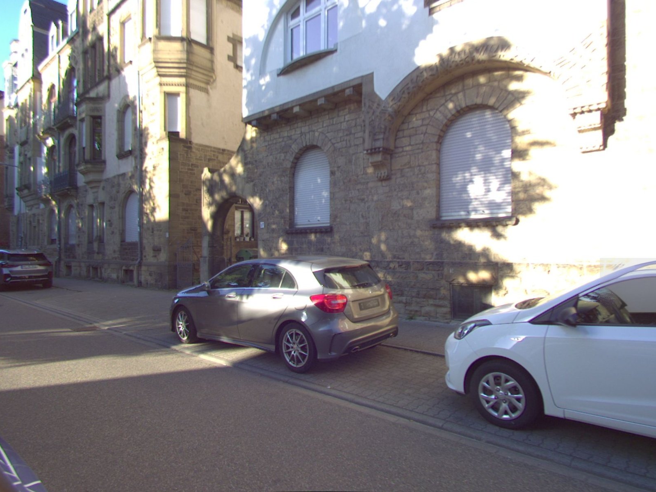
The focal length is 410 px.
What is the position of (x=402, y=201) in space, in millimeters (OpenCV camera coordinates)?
(1523, -898, 8420)

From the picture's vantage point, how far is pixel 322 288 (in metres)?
5.04

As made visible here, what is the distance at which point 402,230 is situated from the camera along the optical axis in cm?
846

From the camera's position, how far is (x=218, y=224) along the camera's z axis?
43.3 feet

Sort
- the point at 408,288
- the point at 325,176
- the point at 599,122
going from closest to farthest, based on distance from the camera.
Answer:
1. the point at 599,122
2. the point at 408,288
3. the point at 325,176

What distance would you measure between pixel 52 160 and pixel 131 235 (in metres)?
11.9

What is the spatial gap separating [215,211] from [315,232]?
4.43 metres

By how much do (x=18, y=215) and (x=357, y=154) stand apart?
99.2 feet

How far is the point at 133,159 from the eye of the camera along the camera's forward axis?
16.7 m

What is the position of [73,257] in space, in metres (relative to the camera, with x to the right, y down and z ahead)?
(-13.37, 0.61, 21.36)

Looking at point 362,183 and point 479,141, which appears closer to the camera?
point 479,141

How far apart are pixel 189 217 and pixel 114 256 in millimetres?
5023

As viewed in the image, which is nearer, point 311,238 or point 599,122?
point 599,122

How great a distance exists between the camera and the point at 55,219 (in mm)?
23402

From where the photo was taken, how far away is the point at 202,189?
15924 millimetres

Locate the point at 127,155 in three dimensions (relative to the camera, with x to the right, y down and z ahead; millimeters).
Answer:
(-8351, -3670, 16963)

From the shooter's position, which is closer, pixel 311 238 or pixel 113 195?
pixel 311 238

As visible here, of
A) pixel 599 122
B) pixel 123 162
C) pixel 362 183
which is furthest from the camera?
pixel 123 162

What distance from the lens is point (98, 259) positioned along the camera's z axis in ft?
62.8

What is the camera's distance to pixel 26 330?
8.02 meters

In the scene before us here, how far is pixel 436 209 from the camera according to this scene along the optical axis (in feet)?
26.2

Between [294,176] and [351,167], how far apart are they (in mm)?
2059

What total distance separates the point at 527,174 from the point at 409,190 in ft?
7.32
